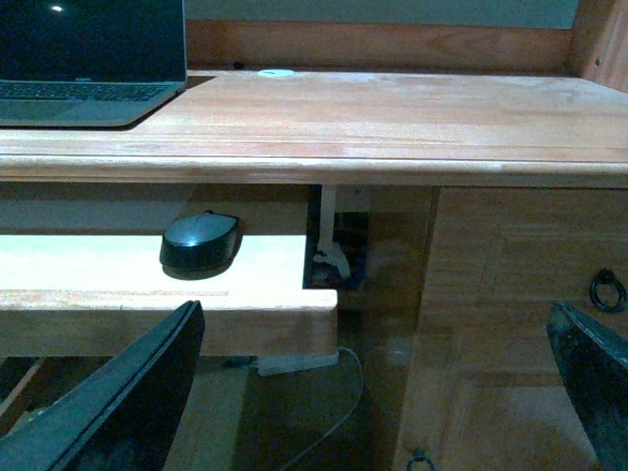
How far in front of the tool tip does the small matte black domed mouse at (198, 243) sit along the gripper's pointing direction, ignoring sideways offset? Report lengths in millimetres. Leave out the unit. 214
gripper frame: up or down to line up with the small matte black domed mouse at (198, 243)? down
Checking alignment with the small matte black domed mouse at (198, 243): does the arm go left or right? left
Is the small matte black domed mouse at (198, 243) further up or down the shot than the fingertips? up
